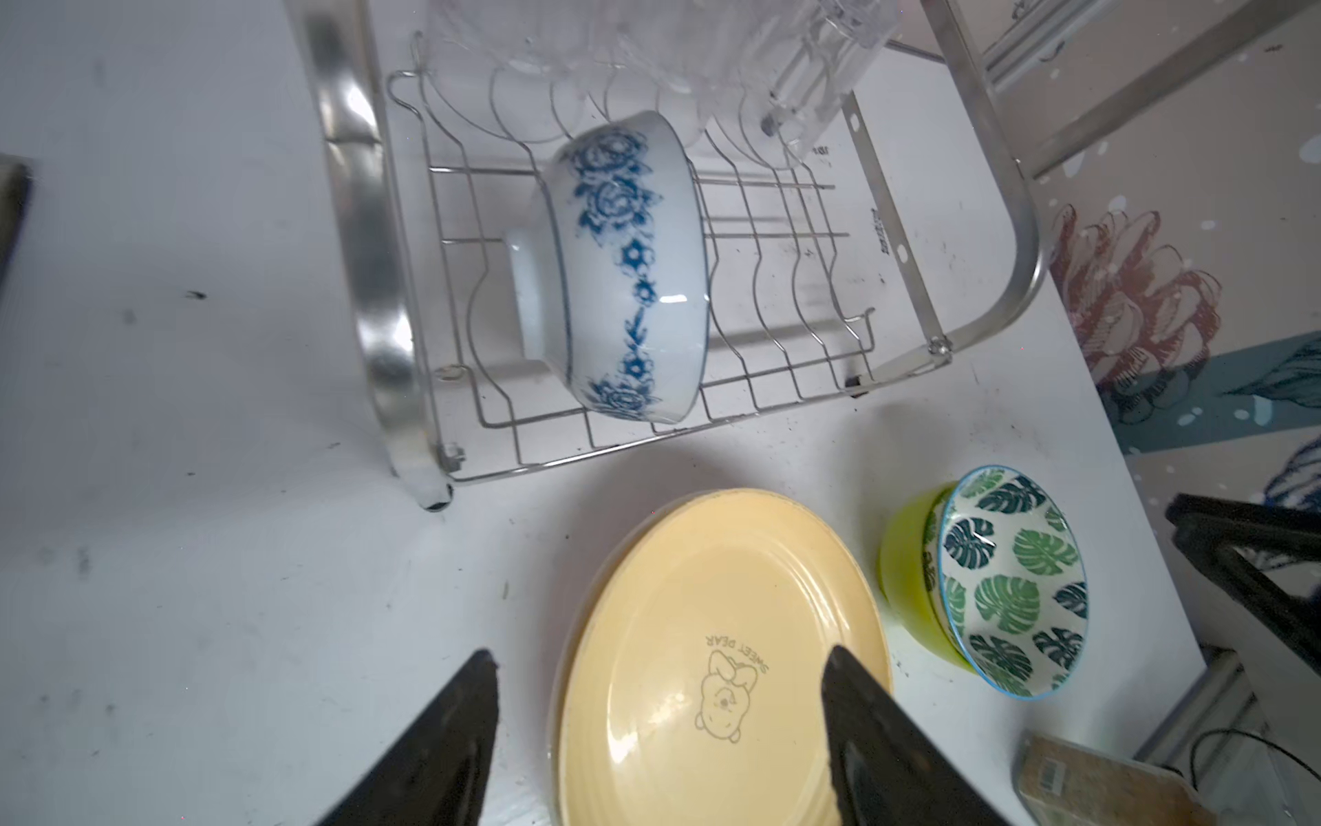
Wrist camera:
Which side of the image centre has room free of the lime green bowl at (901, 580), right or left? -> left
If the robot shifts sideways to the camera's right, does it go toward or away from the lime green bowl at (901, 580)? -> toward
